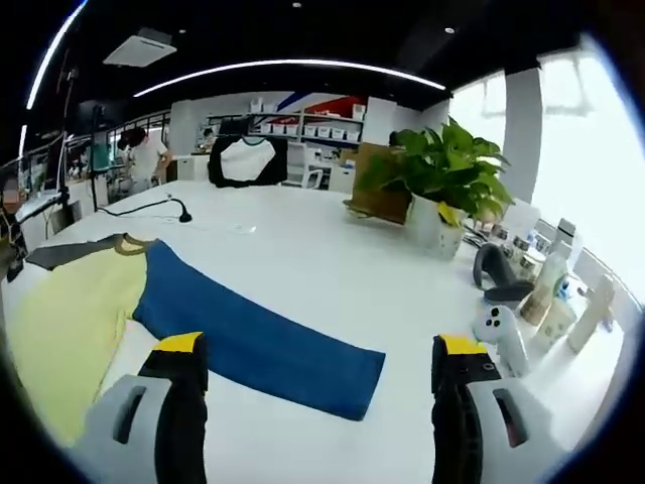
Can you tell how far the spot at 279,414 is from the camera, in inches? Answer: 5.4 in
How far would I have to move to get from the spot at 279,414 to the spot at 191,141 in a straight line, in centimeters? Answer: 665.2 cm
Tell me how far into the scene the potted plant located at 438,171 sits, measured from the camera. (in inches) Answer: 16.7 in
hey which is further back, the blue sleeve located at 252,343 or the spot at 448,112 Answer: The spot at 448,112
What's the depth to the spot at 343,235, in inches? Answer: 20.9 in
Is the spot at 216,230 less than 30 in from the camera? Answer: Yes
